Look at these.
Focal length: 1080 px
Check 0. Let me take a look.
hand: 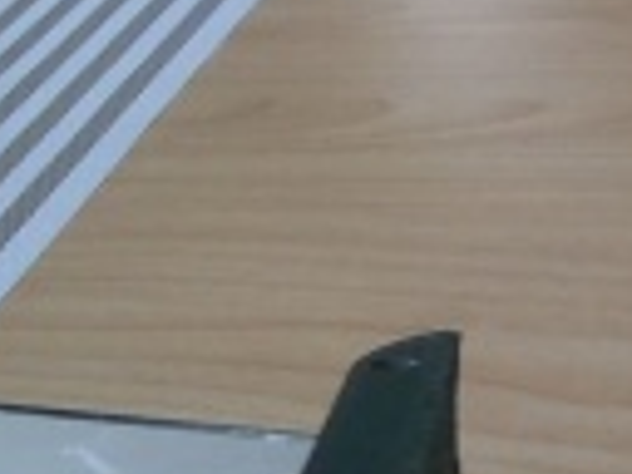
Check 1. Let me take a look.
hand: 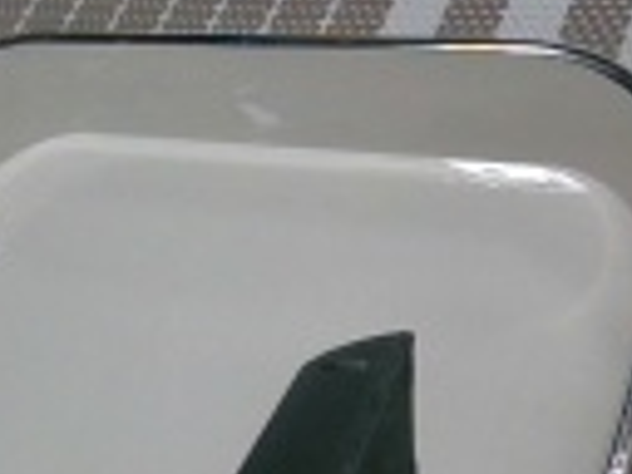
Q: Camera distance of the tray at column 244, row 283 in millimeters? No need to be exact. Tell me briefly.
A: Its depth is about 173 millimetres.
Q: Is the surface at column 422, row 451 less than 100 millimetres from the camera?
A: no
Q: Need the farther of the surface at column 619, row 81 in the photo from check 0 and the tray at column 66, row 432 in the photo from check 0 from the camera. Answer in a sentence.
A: The surface at column 619, row 81 in the photo from check 0 is the more distant one.
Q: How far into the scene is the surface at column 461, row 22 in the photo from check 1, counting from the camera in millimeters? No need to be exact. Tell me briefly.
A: Estimated at 184 millimetres.
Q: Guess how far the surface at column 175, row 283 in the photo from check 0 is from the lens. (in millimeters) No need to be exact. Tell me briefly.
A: 298 millimetres.
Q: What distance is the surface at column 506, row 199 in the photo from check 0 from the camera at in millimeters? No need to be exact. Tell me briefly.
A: Looks like 285 millimetres.
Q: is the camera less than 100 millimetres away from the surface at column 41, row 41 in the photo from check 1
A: no
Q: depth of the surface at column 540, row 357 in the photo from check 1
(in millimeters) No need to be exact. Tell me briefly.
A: 141 millimetres, roughly.
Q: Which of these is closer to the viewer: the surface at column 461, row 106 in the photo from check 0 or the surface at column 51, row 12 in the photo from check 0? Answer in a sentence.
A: The nearer one is the surface at column 461, row 106 in the photo from check 0.
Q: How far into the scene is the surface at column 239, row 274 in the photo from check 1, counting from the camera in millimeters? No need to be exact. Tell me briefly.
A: 175 millimetres, roughly.
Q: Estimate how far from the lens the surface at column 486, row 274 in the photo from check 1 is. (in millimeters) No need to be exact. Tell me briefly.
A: Estimated at 152 millimetres.
